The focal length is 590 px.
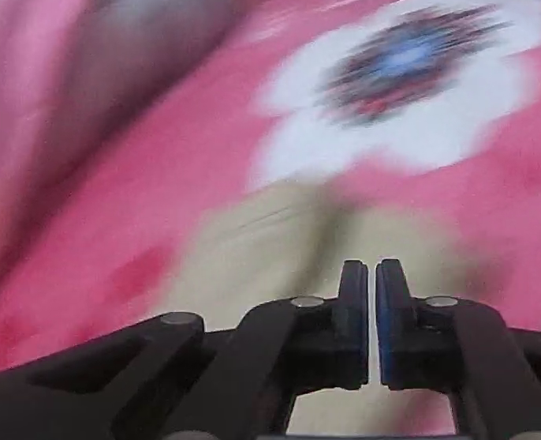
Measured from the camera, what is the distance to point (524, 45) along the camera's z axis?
0.303 meters

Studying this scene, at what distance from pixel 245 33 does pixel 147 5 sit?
11.9 cm

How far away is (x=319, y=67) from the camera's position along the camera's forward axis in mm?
460

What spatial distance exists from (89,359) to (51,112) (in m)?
0.527

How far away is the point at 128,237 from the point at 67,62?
0.756ft

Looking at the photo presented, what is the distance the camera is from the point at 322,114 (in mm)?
396

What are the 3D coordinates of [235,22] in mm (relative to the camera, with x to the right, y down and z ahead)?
(-46, -235, 689)

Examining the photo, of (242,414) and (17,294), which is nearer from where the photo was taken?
(242,414)

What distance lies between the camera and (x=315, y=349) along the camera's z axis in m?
0.092

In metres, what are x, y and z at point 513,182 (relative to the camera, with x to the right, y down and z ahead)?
(0.101, -0.014, 0.233)

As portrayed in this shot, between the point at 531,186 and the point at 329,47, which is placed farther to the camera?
the point at 329,47

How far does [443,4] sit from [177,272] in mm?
280

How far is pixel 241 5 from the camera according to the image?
70.6cm

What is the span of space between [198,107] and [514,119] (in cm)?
35.0

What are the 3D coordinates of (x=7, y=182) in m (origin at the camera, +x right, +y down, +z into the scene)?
(-0.251, -0.028, 0.524)

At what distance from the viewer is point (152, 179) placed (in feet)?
1.601

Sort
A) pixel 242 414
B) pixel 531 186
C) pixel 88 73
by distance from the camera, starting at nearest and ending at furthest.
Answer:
pixel 242 414 → pixel 531 186 → pixel 88 73

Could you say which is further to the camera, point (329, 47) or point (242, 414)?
point (329, 47)

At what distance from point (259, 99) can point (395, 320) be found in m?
0.402

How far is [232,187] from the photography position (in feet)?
1.308

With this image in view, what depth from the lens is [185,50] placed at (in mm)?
645

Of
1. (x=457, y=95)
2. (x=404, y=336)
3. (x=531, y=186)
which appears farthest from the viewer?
(x=457, y=95)

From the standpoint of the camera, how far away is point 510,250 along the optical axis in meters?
0.209
